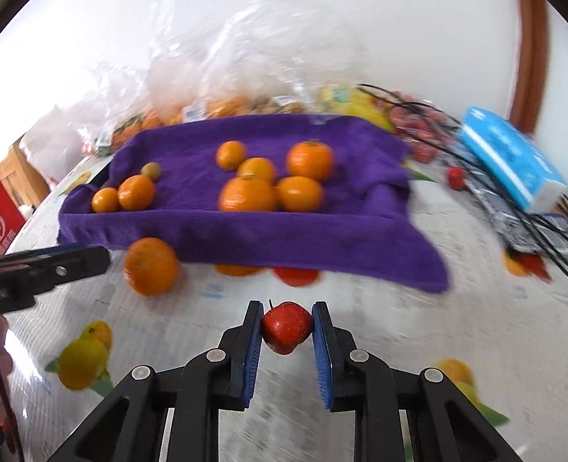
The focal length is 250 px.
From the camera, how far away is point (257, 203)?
175mm

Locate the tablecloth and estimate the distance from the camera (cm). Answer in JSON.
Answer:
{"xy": [383, 314], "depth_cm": 14.1}

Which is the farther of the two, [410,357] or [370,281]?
[370,281]

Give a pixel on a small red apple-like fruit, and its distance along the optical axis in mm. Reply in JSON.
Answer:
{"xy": [286, 326], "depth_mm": 102}

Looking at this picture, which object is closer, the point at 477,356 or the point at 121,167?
the point at 477,356

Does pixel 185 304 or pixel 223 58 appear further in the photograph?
pixel 223 58

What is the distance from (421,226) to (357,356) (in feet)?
0.522

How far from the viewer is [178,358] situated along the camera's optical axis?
0.417 feet

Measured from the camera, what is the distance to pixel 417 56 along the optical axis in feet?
1.091

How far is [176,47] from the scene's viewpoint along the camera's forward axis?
248mm

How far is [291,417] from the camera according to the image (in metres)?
0.101

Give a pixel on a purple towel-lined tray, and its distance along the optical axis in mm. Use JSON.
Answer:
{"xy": [283, 230], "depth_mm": 156}

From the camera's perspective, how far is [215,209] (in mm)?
218

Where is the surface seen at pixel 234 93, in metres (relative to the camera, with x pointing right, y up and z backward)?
(-0.081, 0.226, -0.356)

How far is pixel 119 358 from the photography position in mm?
124

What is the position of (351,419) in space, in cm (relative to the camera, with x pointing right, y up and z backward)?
(3.5, -9.7, -9.7)

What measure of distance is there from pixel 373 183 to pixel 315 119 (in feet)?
0.465

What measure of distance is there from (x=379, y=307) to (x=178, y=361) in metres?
0.130

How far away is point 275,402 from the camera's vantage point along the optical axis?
0.108m

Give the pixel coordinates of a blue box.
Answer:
[512,157]

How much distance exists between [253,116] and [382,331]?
294mm
